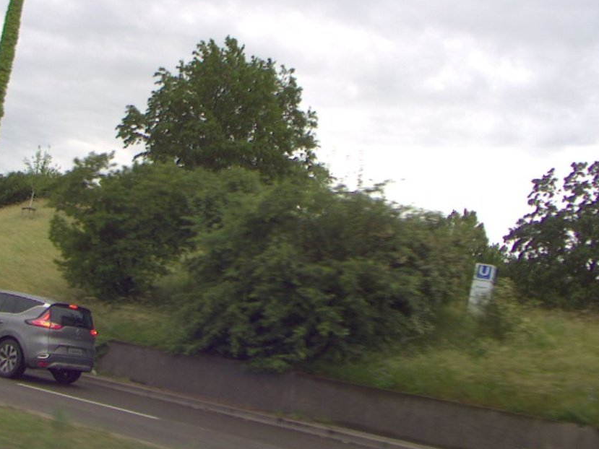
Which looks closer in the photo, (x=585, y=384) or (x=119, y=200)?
(x=585, y=384)

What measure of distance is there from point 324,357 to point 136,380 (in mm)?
4290

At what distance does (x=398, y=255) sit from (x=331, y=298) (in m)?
2.60

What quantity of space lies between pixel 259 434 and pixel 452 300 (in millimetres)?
8617

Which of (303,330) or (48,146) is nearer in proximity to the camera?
(303,330)

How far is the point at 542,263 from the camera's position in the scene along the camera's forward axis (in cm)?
4634

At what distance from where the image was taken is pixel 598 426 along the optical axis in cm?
1243

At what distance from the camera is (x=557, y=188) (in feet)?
162

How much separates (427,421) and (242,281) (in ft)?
14.4

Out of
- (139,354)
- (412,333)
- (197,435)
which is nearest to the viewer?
(197,435)

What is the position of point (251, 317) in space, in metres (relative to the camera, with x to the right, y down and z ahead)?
(-0.99, 1.83, 14.68)

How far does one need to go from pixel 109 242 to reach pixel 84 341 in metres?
6.48

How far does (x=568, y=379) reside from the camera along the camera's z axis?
44.0 ft

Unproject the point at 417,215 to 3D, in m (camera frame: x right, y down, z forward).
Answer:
(2.67, -0.16, 17.54)

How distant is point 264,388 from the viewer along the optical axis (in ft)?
47.3

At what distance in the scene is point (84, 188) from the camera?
742 inches

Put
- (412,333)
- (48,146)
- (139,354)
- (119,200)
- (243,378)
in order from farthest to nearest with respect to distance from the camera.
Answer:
(48,146), (119,200), (412,333), (139,354), (243,378)

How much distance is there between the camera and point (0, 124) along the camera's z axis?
22.7m

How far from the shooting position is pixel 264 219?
14.9 metres

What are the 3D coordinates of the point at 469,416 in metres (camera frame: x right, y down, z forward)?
(2.90, 3.24, 12.93)

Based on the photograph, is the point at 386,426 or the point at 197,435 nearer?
the point at 197,435

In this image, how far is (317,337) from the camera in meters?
14.6

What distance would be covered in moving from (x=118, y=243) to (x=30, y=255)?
9479 millimetres
